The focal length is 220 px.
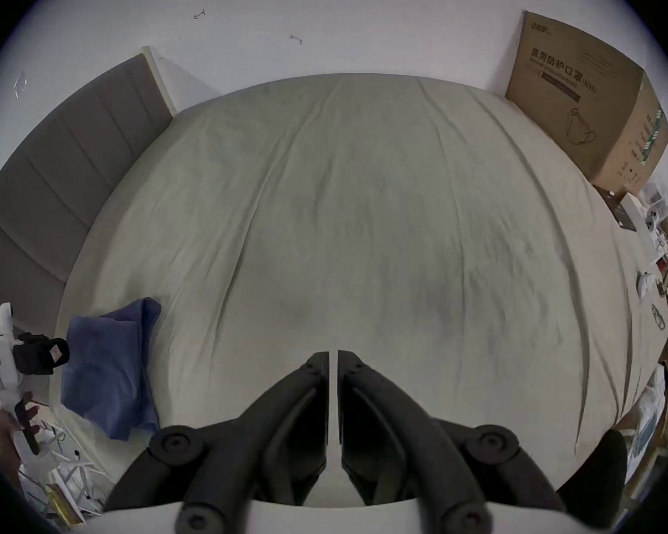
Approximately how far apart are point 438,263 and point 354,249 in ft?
0.316

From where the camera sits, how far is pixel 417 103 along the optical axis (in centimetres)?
44.4

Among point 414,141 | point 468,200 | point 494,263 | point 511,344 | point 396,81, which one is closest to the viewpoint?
point 511,344

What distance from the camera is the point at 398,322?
205 mm

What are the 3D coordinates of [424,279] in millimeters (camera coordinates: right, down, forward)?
(97, 14, 223)

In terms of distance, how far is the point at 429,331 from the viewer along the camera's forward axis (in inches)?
7.80

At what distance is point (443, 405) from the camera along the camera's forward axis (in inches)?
6.42

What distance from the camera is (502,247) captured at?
9.25 inches

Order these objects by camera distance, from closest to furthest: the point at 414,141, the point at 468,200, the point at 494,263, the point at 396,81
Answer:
the point at 494,263, the point at 468,200, the point at 414,141, the point at 396,81

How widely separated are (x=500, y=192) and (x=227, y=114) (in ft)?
2.305

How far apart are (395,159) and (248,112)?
17.48 inches

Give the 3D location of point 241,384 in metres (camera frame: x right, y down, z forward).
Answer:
(-0.090, 0.114, 0.183)

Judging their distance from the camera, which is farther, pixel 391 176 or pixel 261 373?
pixel 391 176

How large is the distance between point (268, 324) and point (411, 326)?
0.142 m

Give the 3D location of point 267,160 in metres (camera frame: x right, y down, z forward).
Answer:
(-0.113, -0.182, 0.339)

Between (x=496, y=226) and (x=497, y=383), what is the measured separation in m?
0.203

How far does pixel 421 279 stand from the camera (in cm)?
22.4

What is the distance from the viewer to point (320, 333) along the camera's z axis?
20.4 centimetres

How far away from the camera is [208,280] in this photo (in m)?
0.237

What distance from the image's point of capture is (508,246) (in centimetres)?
23.5

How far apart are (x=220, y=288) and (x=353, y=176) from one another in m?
0.236

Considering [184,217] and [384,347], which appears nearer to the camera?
[384,347]

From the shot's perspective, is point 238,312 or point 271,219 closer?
point 238,312
